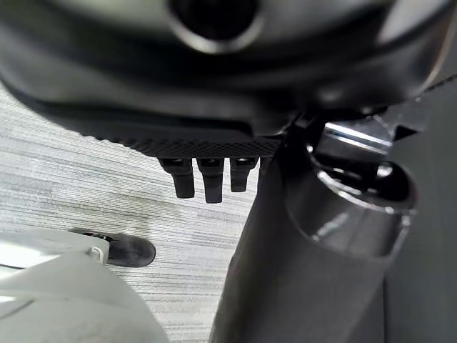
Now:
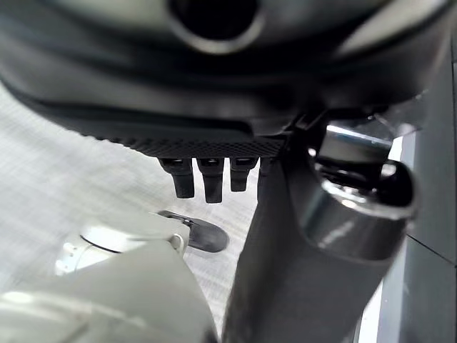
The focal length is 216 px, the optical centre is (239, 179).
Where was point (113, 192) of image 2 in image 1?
hidden
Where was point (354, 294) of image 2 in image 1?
on the gripper
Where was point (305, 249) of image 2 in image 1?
on the gripper
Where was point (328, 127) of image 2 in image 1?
moved
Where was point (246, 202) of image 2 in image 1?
hidden
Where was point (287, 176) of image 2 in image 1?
on the gripper
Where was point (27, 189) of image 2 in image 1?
out of view
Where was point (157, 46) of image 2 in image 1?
on the gripper
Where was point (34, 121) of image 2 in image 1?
out of view
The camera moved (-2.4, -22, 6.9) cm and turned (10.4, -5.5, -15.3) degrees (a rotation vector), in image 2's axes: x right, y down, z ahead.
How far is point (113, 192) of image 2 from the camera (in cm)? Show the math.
In image 1: hidden, so can't triangulate
Estimated depth ~ 52.2 cm
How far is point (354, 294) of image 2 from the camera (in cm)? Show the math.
In image 1: it moves with the camera, so can't triangulate
Estimated depth ~ 6.1 cm
